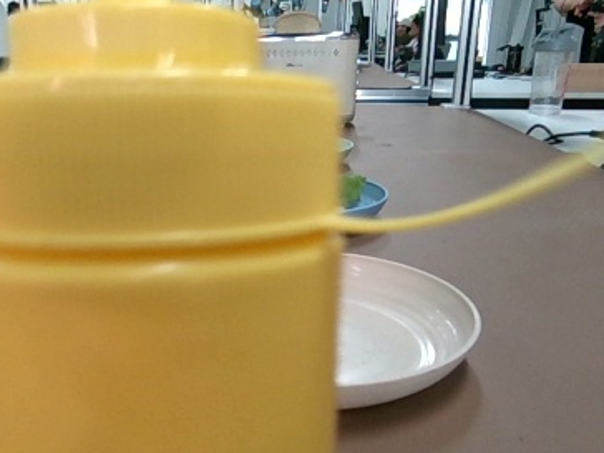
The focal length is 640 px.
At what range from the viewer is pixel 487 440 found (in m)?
0.29

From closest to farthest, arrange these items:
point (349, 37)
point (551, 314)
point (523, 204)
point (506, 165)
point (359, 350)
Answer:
point (359, 350), point (551, 314), point (523, 204), point (506, 165), point (349, 37)

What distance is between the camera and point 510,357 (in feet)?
1.22

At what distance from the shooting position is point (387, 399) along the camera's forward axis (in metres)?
0.30

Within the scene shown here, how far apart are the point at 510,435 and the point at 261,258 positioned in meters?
0.25

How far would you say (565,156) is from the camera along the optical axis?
1.01 meters

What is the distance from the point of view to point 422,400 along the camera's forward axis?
0.32 metres

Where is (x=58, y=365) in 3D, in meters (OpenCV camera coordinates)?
(-0.031, 0.018, 0.077)

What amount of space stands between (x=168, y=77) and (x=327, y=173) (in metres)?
0.03

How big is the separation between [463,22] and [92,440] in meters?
1.73

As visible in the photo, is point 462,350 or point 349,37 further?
point 349,37

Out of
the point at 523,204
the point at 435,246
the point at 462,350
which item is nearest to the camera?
the point at 462,350

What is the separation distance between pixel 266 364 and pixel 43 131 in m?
0.04

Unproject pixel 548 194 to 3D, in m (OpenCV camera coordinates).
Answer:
(0.277, -0.034, 0.774)

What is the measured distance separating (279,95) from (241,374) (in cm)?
3.7

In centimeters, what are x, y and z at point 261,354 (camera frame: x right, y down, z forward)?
(-0.5, 1.7, 8.5)

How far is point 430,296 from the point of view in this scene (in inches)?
16.67

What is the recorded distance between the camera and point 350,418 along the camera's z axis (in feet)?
0.99

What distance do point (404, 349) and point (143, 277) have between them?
1.006 feet

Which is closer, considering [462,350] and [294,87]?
[294,87]

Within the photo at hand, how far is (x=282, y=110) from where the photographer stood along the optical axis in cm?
8.4

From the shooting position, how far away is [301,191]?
0.289 feet

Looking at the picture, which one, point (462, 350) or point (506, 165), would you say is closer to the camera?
point (462, 350)
